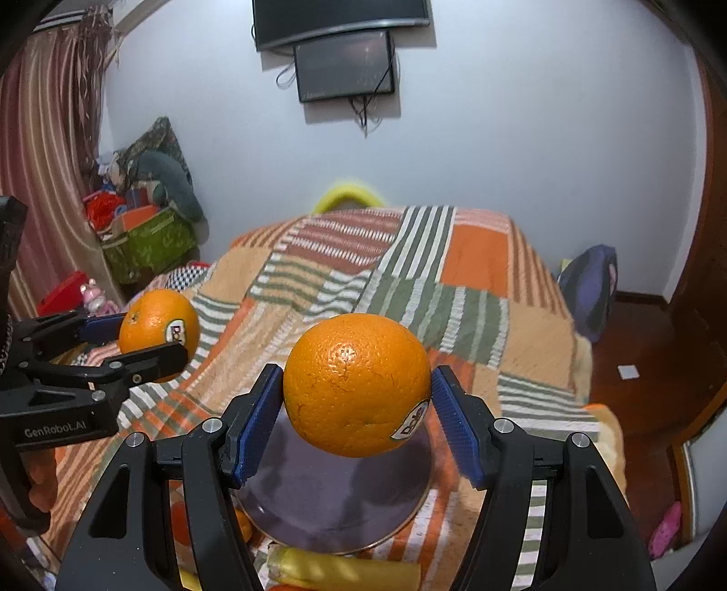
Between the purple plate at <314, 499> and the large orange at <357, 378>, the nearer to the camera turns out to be the large orange.
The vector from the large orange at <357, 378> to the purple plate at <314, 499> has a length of 7 inches.
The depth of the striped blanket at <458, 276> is 17 inches.
